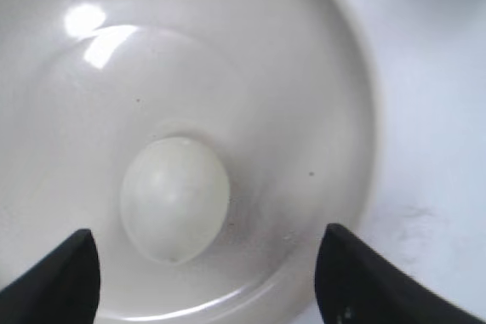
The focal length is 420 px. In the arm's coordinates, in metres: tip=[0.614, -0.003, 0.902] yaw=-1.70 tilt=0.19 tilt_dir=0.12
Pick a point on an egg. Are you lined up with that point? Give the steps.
Egg: pixel (175, 199)
Where the gripper would land: (216, 177)
Gap right in the picture: about -0.022 m
Gap up in the picture: about -0.013 m
Picture right, in the arm's axes = (cos(yaw), sin(yaw)) = (cos(-1.70), sin(-1.70)) = (-0.129, -0.992)
Picture up, in the arm's axes = (-sin(yaw), cos(yaw)) = (0.992, -0.129)
Move = gap right * picture right + gap up * picture up = -0.022 * (-0.129, -0.992) + (-0.013) * (0.992, -0.129) = (-0.010, 0.024) m
Goal = tip + move = (0.614, -0.003) + (-0.010, 0.024) = (0.604, 0.021) m
Distance to move = sqrt((-0.010)^2 + 0.024^2) = 0.026 m
Lined up (within 0.02 m)? 0.026 >= 0.02, so no
